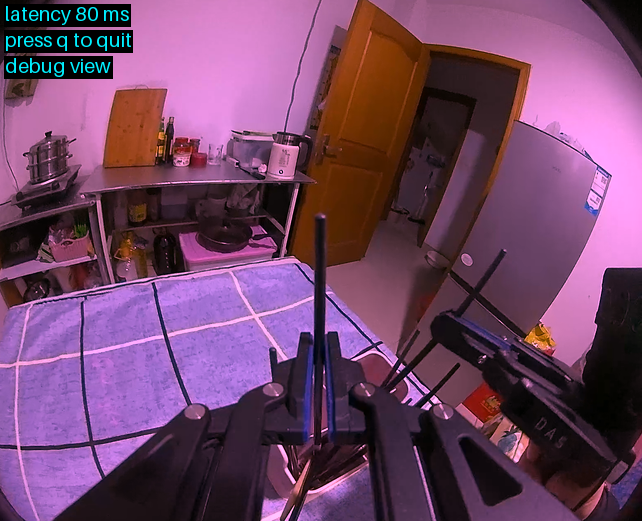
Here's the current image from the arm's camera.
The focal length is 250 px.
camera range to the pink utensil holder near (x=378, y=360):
0.26 m.
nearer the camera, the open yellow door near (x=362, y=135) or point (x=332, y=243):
The open yellow door near (x=362, y=135).
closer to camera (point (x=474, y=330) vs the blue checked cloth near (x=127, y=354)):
Point (x=474, y=330).
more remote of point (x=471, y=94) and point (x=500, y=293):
Point (x=471, y=94).
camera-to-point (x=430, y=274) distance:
2.45 m.
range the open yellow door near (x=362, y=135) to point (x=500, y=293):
1.22 m.
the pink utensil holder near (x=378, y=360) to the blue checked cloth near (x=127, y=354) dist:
0.37 m.
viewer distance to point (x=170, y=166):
1.11 m.
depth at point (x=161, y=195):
1.16 m.
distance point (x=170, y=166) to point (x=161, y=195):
0.17 m.
